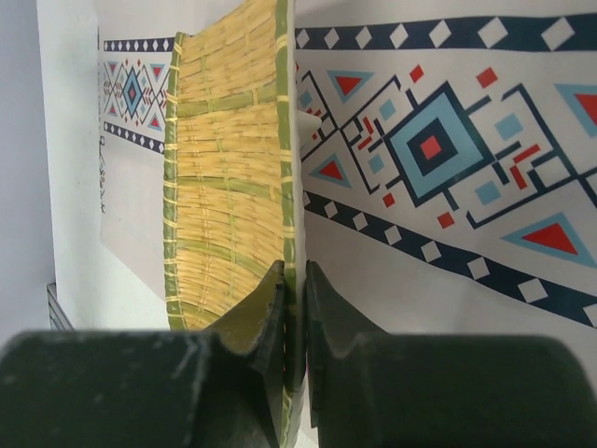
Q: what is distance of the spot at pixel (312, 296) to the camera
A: 4.1 inches
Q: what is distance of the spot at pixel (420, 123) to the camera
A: 5.6 inches
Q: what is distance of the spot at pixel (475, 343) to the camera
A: 1.3 inches
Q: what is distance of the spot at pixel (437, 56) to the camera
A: 5.2 inches
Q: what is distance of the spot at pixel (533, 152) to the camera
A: 4.6 inches
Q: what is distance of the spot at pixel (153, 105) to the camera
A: 11.8 inches
